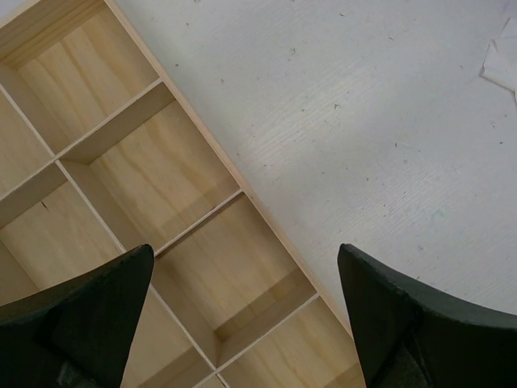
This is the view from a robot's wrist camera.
Input: from the fingertips, is the light wooden grid tray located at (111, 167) under 0.3 metres away
Output: Yes
